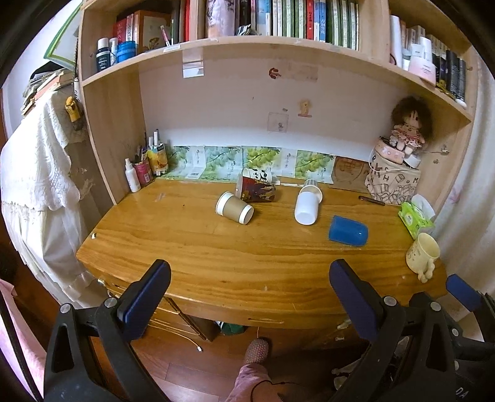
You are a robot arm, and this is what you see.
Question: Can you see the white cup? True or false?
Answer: true

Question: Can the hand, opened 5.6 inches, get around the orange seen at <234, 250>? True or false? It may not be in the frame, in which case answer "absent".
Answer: absent

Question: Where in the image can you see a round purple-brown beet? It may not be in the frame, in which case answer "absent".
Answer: absent

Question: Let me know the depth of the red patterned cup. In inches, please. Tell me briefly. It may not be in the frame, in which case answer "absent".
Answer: 21.6 inches, roughly.

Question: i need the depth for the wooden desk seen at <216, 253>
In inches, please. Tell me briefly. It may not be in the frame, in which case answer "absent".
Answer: Its depth is about 17.2 inches.

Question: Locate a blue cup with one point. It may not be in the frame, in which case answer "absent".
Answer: <348, 231>

